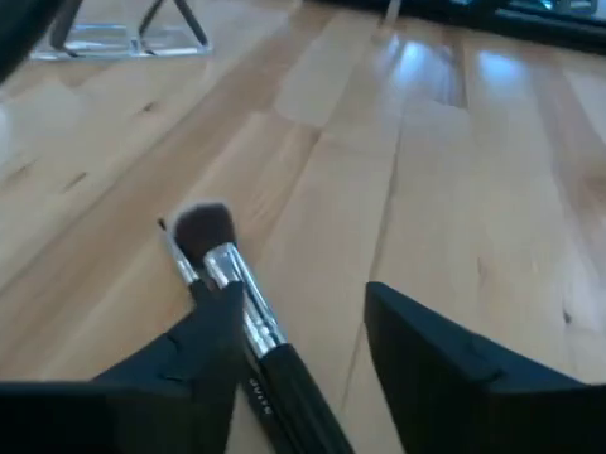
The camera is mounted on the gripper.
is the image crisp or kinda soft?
It's fairly soft and blurry overall.
what depth is point (267, 423) at
I need it in centimeters.
The range from the camera to point (267, 423) is 11.2 centimetres.
How far does point (118, 191) lie from the point of view of this shot (centimeters)?
The photo places point (118, 191) at a depth of 17.9 centimetres.
Distance of point (302, 377) from the lens (centimeters)?
The depth of point (302, 377) is 11.6 centimetres.
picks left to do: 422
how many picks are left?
There are 422 picks left to do.
Estimate how far from the lens the slim dark-handled makeup brush at pixel (263, 401) is. I need it in centimeters.
The range from the camera to the slim dark-handled makeup brush at pixel (263, 401) is 11.5 centimetres.
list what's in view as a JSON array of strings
["large makeup brush", "thin makeup brush", "gripper fingers", "wooden surface", "clear object with dark legs", "dark object at the top right edge"]
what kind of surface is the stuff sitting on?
It's a light wooden surface with visible planks and grain.
